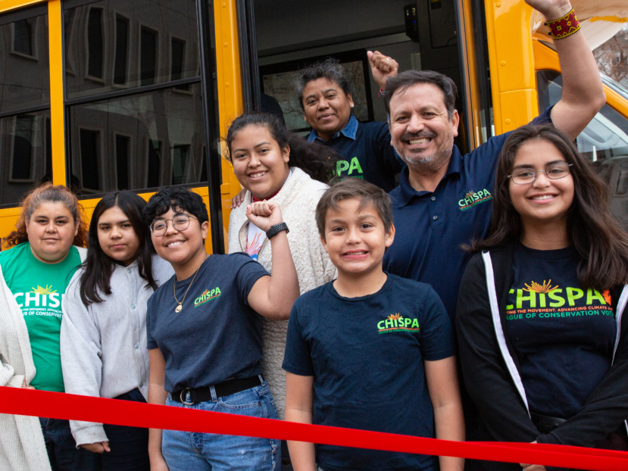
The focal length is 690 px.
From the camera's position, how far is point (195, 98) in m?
2.96

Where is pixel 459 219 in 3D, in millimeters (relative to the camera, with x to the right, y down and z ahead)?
(431, -49, 2129)

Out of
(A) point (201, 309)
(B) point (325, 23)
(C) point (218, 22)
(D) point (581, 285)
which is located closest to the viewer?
(D) point (581, 285)

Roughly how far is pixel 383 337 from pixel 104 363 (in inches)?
48.6

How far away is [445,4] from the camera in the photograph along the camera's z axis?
14.6 feet

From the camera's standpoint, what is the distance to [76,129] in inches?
124

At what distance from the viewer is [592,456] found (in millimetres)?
1601

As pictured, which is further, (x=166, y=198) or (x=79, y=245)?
(x=79, y=245)

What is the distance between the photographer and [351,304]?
6.49ft

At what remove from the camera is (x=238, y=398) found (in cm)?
225

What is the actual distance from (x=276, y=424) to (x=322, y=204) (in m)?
0.66

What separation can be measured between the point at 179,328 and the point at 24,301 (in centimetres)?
82

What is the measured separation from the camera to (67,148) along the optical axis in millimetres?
3158

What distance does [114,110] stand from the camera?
10.1ft

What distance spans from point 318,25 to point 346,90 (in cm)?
245

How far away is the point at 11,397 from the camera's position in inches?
69.9

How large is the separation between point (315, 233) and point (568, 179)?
2.68 ft

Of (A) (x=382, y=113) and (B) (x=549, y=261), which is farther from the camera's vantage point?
(A) (x=382, y=113)

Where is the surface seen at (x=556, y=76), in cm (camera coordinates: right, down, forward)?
(109, -72, 325)

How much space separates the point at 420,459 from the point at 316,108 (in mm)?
1544

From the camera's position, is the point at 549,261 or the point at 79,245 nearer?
the point at 549,261

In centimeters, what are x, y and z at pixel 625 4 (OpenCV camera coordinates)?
(146, -109, 343)

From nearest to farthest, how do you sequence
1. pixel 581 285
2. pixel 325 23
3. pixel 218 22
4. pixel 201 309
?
pixel 581 285, pixel 201 309, pixel 218 22, pixel 325 23
